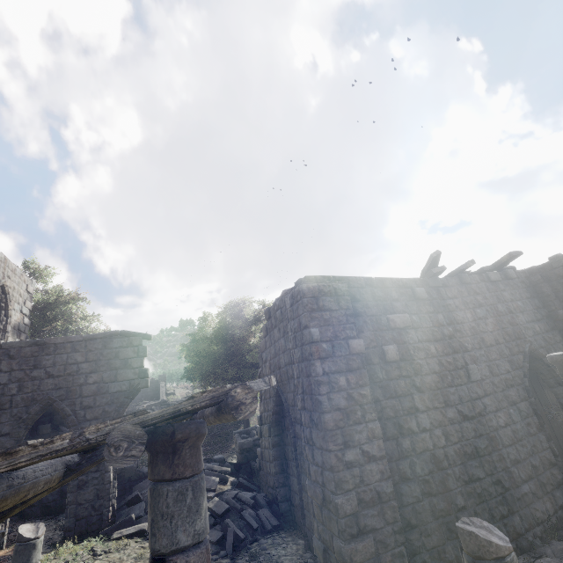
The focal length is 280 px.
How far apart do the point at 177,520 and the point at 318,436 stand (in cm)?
420

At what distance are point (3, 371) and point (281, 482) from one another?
1039 centimetres

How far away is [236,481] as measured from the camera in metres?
11.7

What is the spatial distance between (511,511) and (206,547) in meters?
8.07

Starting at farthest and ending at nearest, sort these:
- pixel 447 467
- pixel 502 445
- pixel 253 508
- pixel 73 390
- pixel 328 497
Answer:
pixel 73 390 → pixel 253 508 → pixel 502 445 → pixel 447 467 → pixel 328 497

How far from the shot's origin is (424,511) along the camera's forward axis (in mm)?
6066

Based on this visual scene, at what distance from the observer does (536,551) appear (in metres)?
6.38

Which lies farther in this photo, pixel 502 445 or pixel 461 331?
pixel 461 331

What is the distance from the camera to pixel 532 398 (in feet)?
27.6

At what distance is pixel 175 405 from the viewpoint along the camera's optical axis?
245cm

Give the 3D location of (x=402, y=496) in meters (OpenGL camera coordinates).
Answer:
(2.60, -4.62, -6.05)

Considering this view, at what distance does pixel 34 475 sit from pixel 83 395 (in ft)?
31.6

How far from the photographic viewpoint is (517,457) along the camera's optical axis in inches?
291

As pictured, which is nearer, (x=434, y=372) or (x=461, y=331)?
(x=434, y=372)

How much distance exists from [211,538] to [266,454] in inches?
129

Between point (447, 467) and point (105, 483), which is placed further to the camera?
point (105, 483)

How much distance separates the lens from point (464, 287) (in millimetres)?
9516

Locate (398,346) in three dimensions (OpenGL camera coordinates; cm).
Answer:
(313, -173, -755)

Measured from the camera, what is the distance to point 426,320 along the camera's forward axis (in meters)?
8.30

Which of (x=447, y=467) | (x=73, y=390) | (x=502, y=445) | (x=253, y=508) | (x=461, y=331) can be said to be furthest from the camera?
(x=73, y=390)

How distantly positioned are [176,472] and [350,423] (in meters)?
4.38

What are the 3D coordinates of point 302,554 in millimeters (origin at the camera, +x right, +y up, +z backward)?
(515, -6811, -7020)

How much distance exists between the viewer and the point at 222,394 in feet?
8.60
